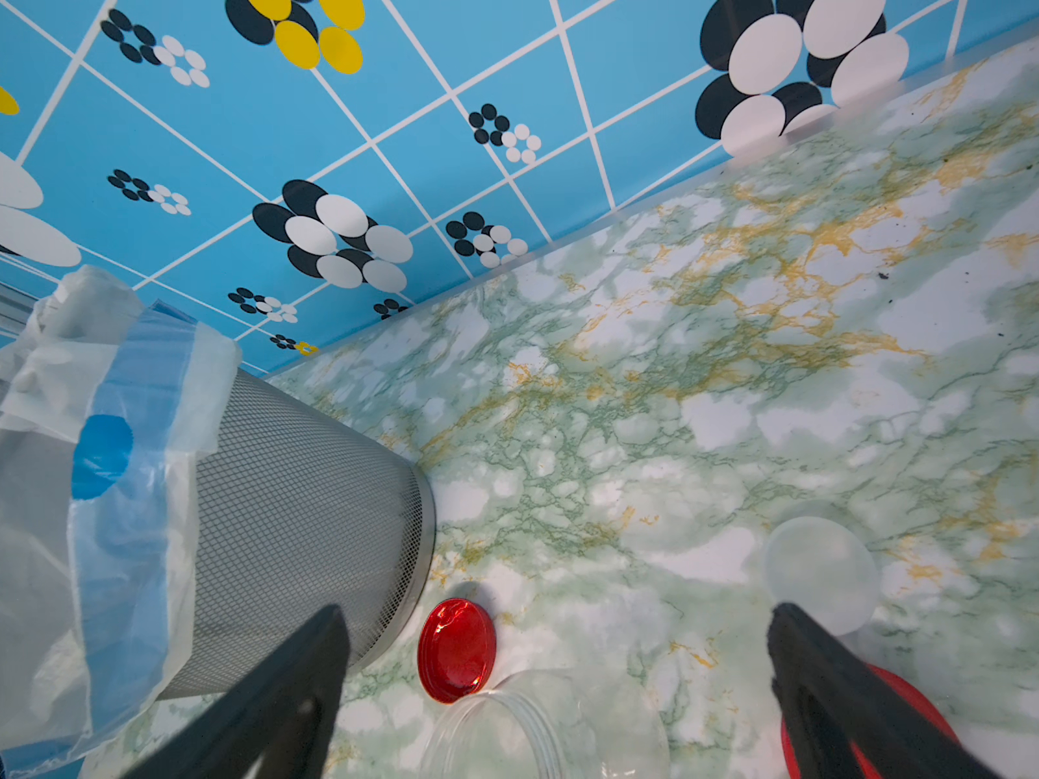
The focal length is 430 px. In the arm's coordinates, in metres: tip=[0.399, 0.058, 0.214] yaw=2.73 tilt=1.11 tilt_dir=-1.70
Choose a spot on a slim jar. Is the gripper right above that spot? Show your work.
Slim jar: pixel (533, 734)
Where the gripper would land: (722, 663)
Gap right in the image ≈ -0.054 m
Gap up in the image ≈ -0.026 m
Image right, in the arm's axes = (cos(yaw), sin(yaw)) = (cos(2.73), sin(2.73)) = (-0.916, 0.400)
Image up, in the arm's axes = (-sin(yaw), cos(yaw)) = (-0.400, -0.916)
Move = gap right × image right + gap up × image up = -0.054 × (-0.916, 0.400) + (-0.026) × (-0.400, -0.916) = (0.060, 0.002) m
New position = tip + move = (0.399, 0.058) + (0.060, 0.002) = (0.459, 0.060) m
Length of the move = √(0.060² + 0.002²) = 0.060 m
Lined up (within 0.02 m)? 0.060 ≥ 0.02, so no
